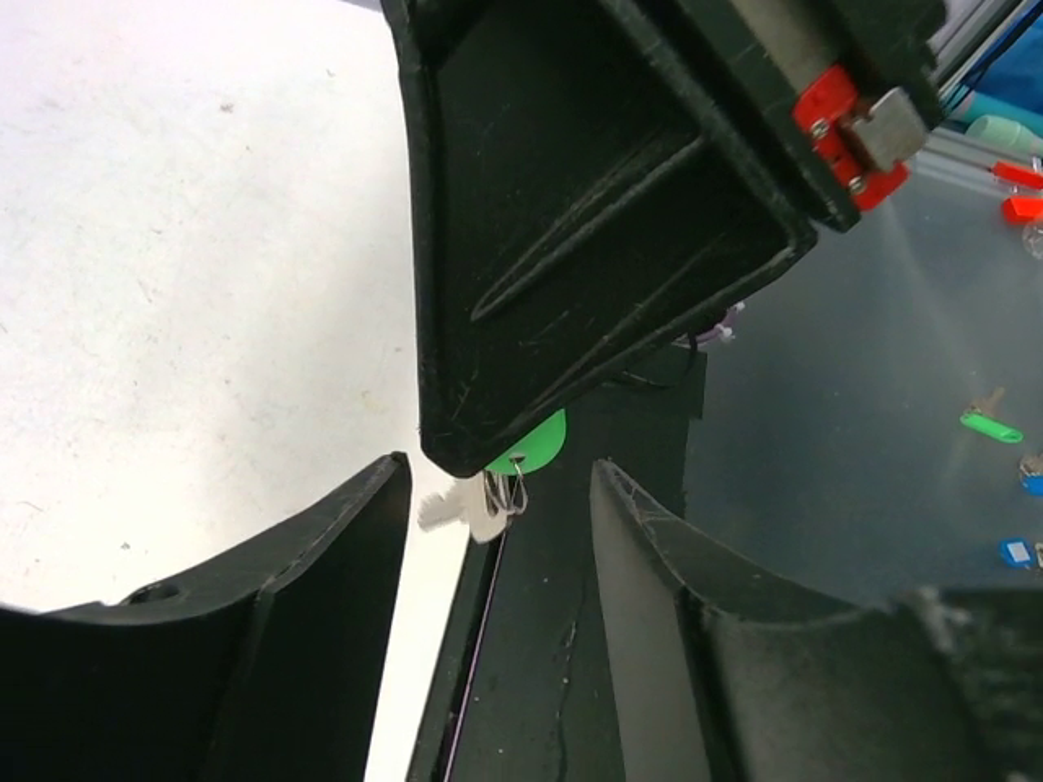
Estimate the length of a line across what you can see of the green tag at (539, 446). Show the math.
True size ≈ 1.7 cm
Edge pixels: (504, 475), (565, 426)
Size in the image = √((565 - 504)² + (475 - 426)²) = 78 px
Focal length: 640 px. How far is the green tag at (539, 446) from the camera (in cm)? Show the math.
Distance = focal length · true size / size in the image = 640 · 1.7 / 78 = 13.9 cm
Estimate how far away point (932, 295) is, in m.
0.630
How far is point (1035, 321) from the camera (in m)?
0.637
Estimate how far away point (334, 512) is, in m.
0.106
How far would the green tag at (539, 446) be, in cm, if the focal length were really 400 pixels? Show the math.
Distance = focal length · true size / size in the image = 400 · 1.7 / 78 = 8.7 cm
